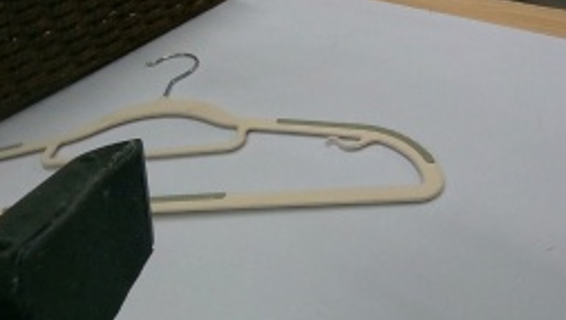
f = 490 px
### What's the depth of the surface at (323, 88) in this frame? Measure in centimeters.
39.0 cm

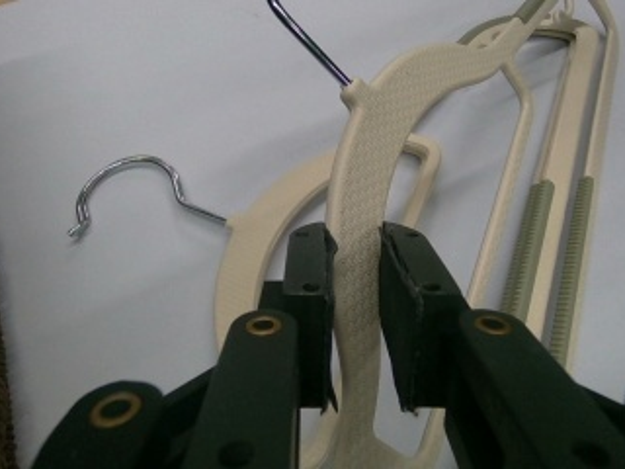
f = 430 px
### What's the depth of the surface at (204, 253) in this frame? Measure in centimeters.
19.0 cm

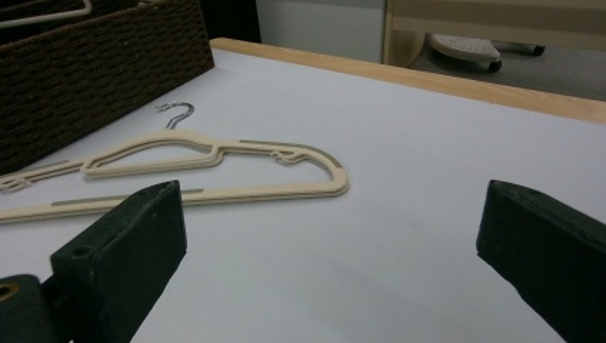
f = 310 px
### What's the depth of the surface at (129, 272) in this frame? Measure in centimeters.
6.6 cm

